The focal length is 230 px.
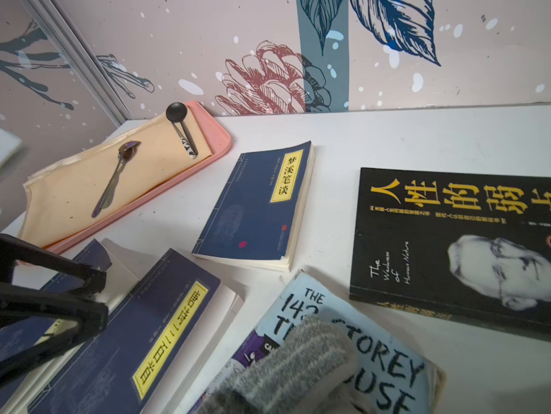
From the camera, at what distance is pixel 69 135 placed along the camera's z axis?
1.941ft

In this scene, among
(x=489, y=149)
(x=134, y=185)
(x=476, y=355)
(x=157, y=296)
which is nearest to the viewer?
(x=476, y=355)

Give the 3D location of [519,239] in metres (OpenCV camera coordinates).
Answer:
(0.198, 0.025, 0.191)

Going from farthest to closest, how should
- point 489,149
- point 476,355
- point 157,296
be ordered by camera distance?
point 489,149, point 157,296, point 476,355

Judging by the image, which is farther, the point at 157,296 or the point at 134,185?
the point at 134,185

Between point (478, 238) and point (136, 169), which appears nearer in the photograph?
point (478, 238)

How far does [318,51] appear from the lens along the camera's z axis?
1.304ft

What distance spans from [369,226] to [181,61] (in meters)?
0.49

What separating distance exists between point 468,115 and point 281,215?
32.7 cm

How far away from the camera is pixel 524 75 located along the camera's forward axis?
13.09 inches

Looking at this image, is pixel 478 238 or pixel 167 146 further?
pixel 167 146

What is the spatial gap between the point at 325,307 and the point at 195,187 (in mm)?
268

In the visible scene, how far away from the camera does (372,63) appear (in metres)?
0.38

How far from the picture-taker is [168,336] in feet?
0.63

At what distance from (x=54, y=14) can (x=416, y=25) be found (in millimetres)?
690

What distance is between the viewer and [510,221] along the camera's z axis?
0.658ft

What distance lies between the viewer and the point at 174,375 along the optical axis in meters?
0.18

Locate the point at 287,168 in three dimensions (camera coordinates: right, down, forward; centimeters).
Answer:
(1.6, -4.8, 32.2)

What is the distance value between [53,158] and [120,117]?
0.19 meters

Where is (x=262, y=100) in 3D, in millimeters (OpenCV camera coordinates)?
(-27, -201, 483)

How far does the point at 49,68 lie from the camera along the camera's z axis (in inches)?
21.13

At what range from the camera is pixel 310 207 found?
0.29m

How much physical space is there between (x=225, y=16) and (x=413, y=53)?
30.9 centimetres
